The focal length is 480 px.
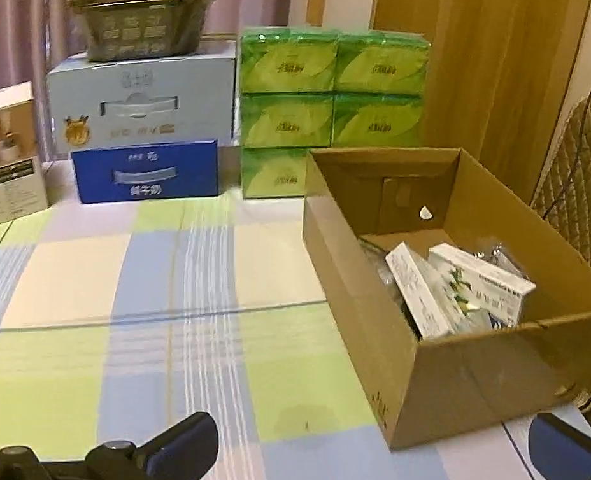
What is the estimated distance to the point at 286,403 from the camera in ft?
1.37

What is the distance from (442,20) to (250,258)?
0.61 metres

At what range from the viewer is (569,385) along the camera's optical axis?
385 millimetres

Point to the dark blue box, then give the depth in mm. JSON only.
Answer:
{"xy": [143, 170], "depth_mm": 698}

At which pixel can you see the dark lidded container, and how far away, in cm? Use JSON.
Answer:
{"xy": [140, 1], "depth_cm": 55.9}

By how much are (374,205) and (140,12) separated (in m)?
0.42

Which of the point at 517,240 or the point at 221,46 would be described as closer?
the point at 517,240

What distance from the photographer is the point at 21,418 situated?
15.05 inches

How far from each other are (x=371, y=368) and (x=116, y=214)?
1.551 feet

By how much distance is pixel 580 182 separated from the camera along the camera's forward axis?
87.5cm

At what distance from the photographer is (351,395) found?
0.43m

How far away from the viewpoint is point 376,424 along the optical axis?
15.61 inches

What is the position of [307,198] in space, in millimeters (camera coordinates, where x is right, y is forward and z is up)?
(15, 586, 52)

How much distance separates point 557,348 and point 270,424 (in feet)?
0.84

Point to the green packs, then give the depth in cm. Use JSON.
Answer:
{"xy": [334, 84], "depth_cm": 65.3}

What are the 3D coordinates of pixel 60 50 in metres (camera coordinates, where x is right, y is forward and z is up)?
(-0.821, 1.401, 0.662)

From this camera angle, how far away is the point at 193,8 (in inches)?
23.56

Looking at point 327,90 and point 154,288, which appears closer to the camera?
point 154,288

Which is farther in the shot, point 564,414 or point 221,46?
point 221,46

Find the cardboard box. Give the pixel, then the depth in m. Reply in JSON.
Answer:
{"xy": [505, 385], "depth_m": 0.354}

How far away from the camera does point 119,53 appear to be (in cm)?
61.1

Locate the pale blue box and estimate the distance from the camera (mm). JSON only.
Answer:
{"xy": [143, 102], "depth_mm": 640}
